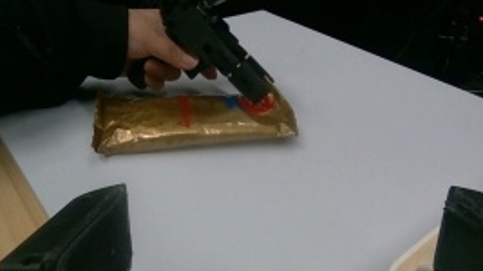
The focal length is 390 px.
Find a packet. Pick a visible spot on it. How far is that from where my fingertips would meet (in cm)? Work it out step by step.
Where the fingertips would meet: at (274, 212), depth ≈ 11.2 cm
Packet: at (143, 123), depth ≈ 37.0 cm
Ahead = object depth - fingertip depth = 37.0 - 11.2 = 25.8 cm
Right of the fingertips ≈ -10.3 cm
Down from the fingertips ≈ -6.8 cm
Straight-line distance = sqrt(ahead^2 + right^2 + down^2) = sqrt(25.8^2 + (-10.3)^2 + (-6.8)^2) = 28.6 cm
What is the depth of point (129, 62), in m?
0.412
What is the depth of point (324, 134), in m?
0.412
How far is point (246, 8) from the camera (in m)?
1.506
